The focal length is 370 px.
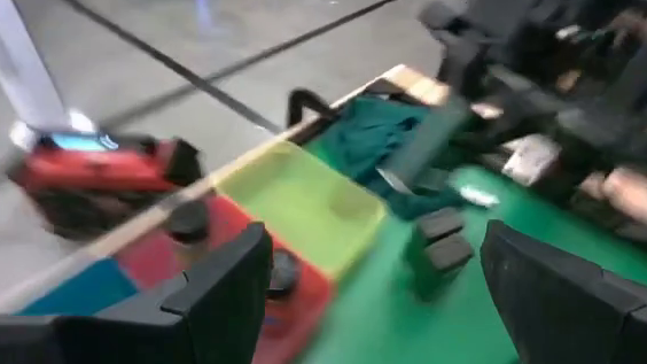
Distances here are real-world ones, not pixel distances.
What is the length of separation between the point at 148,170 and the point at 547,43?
1194 mm

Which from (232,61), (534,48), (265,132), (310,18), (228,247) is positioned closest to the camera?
(228,247)

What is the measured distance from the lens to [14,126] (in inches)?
72.61

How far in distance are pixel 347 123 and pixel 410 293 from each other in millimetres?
311

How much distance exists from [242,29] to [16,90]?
5.196 feet

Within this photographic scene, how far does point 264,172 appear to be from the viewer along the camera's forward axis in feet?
1.721

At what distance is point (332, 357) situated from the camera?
1.301 ft

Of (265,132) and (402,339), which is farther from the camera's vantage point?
(265,132)

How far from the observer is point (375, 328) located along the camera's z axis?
0.421m

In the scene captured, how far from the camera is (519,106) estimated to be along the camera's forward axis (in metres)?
0.249

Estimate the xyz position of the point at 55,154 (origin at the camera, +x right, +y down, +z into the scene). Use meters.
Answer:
(-0.865, -0.090, 1.234)

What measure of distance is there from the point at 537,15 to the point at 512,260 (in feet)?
0.615

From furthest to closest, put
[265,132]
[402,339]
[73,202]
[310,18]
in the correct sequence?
[310,18] → [265,132] → [73,202] → [402,339]

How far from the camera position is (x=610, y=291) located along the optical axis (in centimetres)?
6.2

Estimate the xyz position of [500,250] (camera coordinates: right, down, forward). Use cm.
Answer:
(4.4, 1.7, 9.1)

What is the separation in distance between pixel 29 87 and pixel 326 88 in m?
1.499

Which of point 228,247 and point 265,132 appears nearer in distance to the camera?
point 228,247

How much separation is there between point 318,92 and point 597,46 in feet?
7.172

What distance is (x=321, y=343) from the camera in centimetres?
40.5

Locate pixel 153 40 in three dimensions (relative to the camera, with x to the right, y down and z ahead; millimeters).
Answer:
(-1162, -966, 2571)

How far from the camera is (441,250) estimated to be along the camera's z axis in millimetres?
402

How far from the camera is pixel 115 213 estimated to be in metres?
1.316

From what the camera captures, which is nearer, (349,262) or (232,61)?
(349,262)
